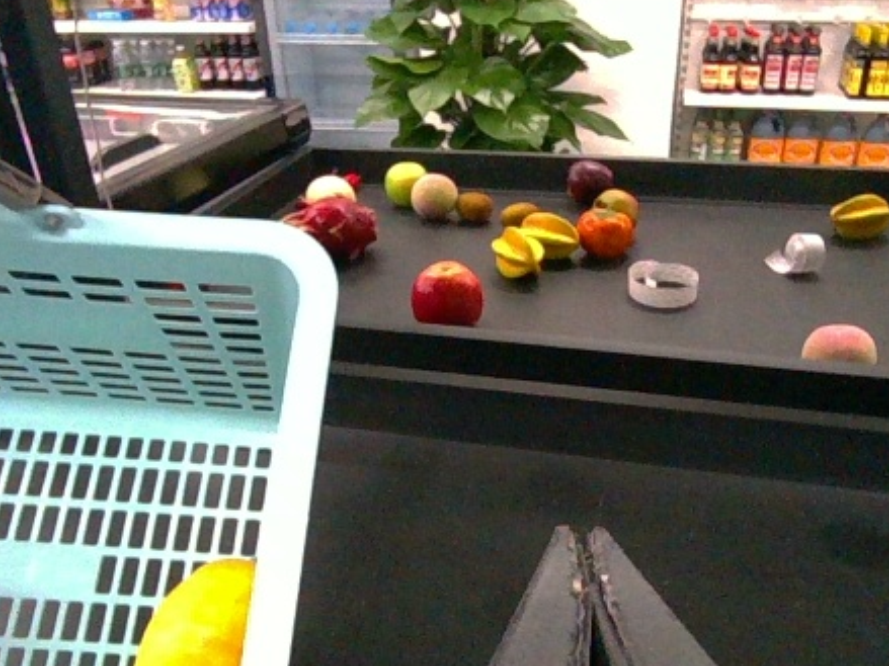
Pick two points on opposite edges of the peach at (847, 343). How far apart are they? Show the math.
Actual size ≈ 7.5 cm
Edge pixels: (805, 342), (875, 345)
Size in the image = √((875 - 805)² + (345 - 342)²) = 70 px
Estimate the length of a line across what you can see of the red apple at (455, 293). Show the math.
Actual size ≈ 9.1 cm
Edge pixels: (412, 290), (483, 295)
Size in the image = √((483 - 412)² + (295 - 290)²) = 71 px
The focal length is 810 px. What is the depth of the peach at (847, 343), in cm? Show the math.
Distance = focal length × actual size / size in the image = 810 × 7.5 / 70 = 86.8 cm
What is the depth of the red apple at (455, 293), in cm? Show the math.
Distance = focal length × actual size / size in the image = 810 × 9.1 / 71 = 103.8 cm
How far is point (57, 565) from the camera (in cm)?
50.2
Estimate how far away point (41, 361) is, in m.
0.474
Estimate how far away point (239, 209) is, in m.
1.333
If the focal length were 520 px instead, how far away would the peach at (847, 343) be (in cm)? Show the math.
Distance = focal length × actual size / size in the image = 520 × 7.5 / 70 = 55.7 cm
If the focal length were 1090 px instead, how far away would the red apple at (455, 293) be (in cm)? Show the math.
Distance = focal length × actual size / size in the image = 1090 × 9.1 / 71 = 139.7 cm
